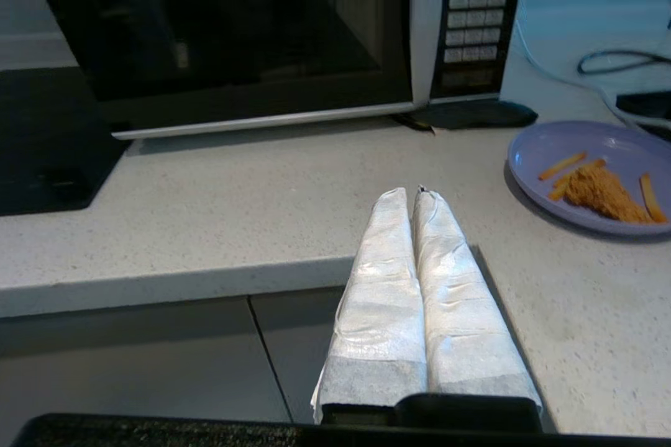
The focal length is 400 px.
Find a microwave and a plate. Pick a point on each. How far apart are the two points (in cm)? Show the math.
Microwave: pixel (200, 66), depth: about 43.7 cm
Plate: pixel (637, 154), depth: about 46.3 cm
Gap in the image plane: about 50.7 cm
Depth gap = 46.3 - 43.7 = 2.6 cm
Total distance = sqrt(gap in the image plane^2 + depth gap^2) = sqrt(50.7^2 + 2.6^2) = 50.8 cm
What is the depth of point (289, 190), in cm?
43.3
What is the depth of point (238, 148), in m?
0.500
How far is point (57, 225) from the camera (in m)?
0.392
